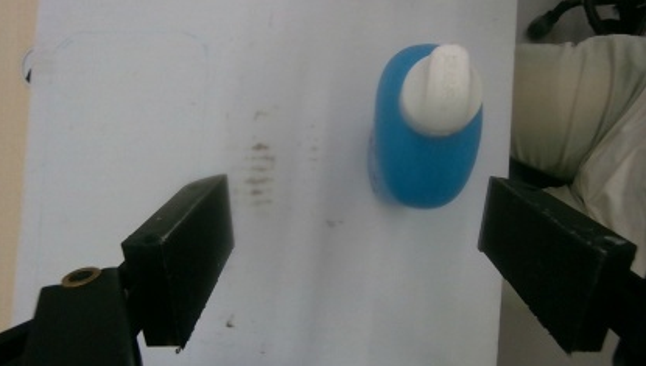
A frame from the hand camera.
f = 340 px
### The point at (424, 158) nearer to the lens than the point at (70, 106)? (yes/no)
Yes.

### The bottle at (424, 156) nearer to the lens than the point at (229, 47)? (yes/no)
Yes.

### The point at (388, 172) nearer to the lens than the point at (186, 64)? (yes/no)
Yes.

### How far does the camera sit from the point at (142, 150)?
352 mm.

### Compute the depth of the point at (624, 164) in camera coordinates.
368 mm.

